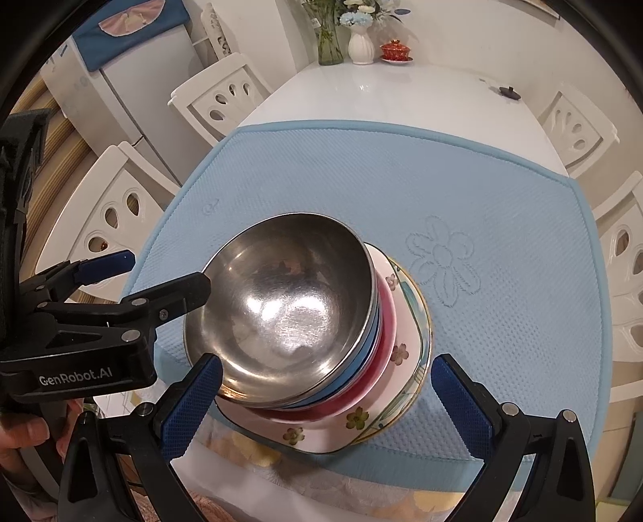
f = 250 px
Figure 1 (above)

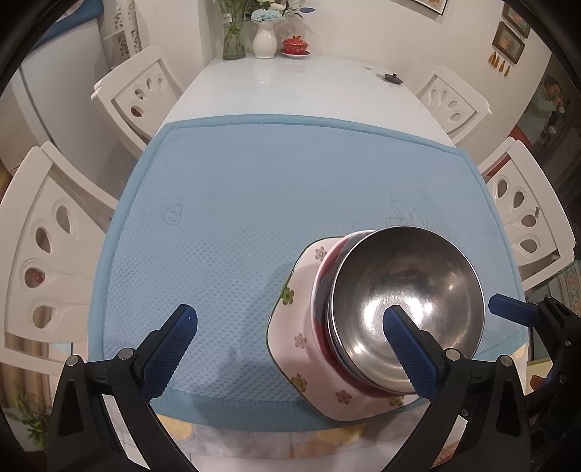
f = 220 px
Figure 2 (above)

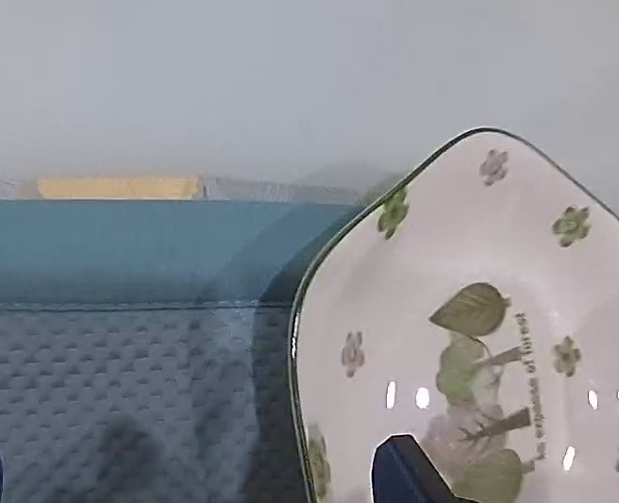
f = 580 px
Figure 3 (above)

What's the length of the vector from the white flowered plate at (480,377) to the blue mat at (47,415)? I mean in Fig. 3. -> 0.143 m.
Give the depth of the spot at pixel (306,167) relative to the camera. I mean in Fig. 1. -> 0.330 m.
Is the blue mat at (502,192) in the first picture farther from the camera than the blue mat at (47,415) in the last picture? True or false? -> True.
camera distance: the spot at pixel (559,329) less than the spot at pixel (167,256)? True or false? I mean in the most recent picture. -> False.
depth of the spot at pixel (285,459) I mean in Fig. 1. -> 0.187 m.
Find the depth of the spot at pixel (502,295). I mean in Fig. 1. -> 0.206 m.
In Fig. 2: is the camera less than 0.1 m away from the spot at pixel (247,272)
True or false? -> False.
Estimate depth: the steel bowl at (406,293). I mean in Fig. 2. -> 0.160 m.
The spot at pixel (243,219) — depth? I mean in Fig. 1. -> 0.307 m.
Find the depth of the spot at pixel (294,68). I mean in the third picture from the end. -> 0.556 m.
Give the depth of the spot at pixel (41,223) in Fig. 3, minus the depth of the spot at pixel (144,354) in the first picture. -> 0.078 m.
